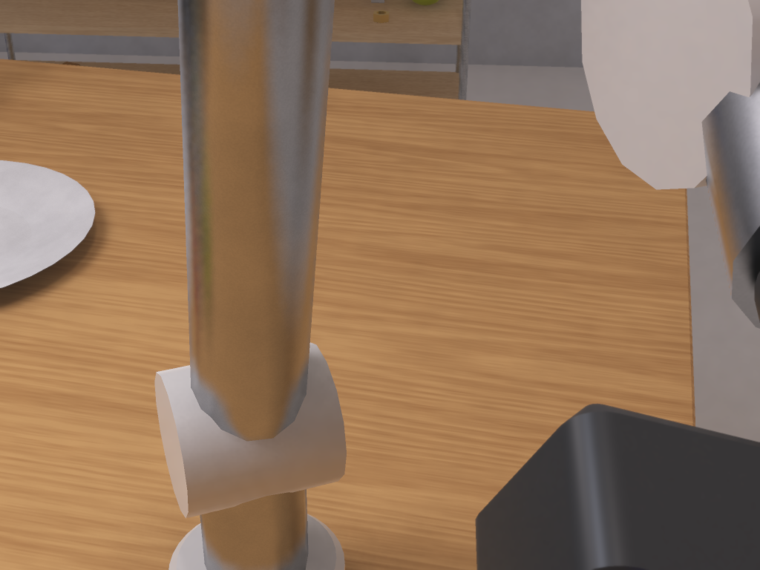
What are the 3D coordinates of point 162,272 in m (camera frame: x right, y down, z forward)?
(-0.160, -0.010, 0.842)

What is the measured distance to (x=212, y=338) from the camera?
435 mm

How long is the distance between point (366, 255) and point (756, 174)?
66.5cm

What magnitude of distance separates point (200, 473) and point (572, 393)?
12.52 inches

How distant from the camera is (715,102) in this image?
0.743ft

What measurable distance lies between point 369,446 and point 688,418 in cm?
19.7

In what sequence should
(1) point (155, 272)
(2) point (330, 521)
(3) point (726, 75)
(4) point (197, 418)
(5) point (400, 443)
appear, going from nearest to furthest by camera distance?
(3) point (726, 75) < (4) point (197, 418) < (2) point (330, 521) < (5) point (400, 443) < (1) point (155, 272)

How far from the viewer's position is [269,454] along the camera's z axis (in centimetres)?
47.5

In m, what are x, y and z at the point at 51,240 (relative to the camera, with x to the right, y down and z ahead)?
(-0.247, -0.033, 0.858)

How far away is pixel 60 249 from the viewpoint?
83.6cm

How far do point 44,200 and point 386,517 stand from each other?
1.466 ft

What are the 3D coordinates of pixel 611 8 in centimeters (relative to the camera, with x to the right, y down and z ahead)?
(5.2, -6.2, 25.6)

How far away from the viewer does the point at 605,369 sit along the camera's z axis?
741 mm

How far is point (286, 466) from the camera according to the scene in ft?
1.573

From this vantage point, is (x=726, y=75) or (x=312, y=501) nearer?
(x=726, y=75)

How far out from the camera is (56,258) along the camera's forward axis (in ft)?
2.685

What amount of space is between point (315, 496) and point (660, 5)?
0.443 m

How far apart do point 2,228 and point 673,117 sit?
0.740 m

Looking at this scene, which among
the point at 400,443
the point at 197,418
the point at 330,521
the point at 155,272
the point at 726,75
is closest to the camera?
the point at 726,75

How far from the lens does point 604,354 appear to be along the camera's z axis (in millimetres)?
755

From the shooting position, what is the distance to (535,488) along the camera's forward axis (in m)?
0.144

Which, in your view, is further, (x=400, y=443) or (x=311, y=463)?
(x=400, y=443)
